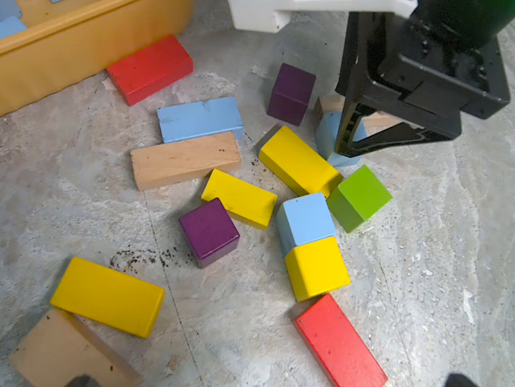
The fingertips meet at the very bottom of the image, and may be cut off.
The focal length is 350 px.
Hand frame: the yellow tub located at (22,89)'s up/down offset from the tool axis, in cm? up by 3.9 centimetres
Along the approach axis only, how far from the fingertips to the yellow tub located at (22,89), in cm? 17.7 centimetres
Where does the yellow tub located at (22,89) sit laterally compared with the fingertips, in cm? left by 16.8 centimetres
